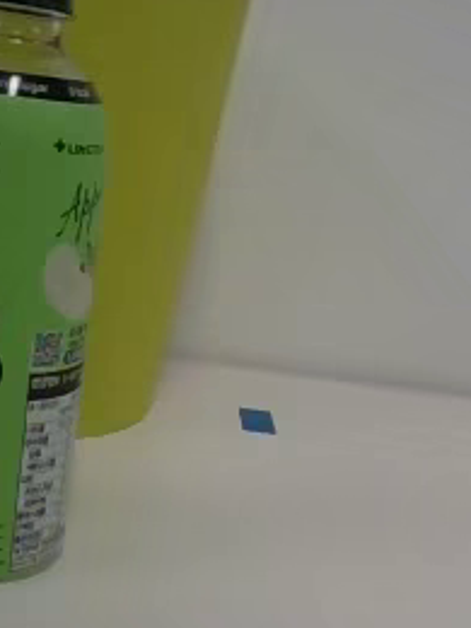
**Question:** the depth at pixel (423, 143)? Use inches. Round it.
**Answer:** It's about 25 in away.

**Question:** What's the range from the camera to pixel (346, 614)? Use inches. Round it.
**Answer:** The depth is 14 in.

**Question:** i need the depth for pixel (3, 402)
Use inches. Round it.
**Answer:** Roughly 12 in from the viewpoint.

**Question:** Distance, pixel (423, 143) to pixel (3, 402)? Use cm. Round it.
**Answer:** ~40 cm

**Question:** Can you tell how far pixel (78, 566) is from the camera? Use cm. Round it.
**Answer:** Depth: 35 cm.

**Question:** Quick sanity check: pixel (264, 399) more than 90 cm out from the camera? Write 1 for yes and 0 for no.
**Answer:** 0

